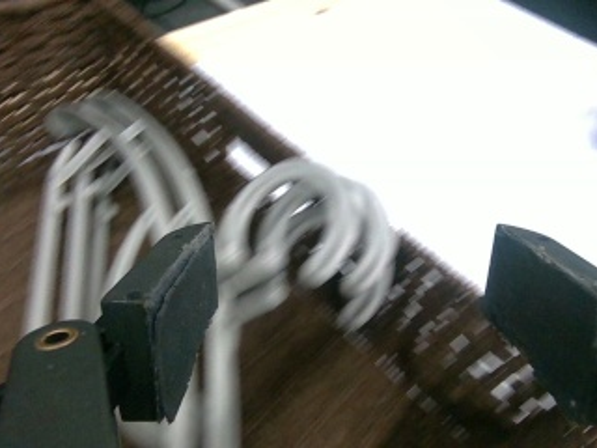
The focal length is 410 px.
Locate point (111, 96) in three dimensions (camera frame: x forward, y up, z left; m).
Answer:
(0.324, 0.100, 0.147)

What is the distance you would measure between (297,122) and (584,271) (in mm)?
357

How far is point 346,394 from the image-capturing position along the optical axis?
0.247 meters

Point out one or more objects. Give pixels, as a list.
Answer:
- white hangers [344, 224]

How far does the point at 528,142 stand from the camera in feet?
1.392

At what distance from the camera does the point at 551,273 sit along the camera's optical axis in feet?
0.254

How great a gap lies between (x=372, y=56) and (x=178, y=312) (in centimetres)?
48.5

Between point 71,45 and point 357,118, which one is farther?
point 357,118

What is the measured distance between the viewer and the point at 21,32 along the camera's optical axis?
0.271 metres

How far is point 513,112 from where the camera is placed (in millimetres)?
454

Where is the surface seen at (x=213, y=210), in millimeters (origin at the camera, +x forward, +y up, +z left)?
(294, 10, 60)

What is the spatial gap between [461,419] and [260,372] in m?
0.121

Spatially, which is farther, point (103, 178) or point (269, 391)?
point (103, 178)

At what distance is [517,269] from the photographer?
8.8 cm

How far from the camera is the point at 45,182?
0.320 meters

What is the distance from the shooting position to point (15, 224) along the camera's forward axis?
0.295 metres

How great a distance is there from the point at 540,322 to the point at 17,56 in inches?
13.19

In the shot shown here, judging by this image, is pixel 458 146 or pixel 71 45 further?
pixel 458 146
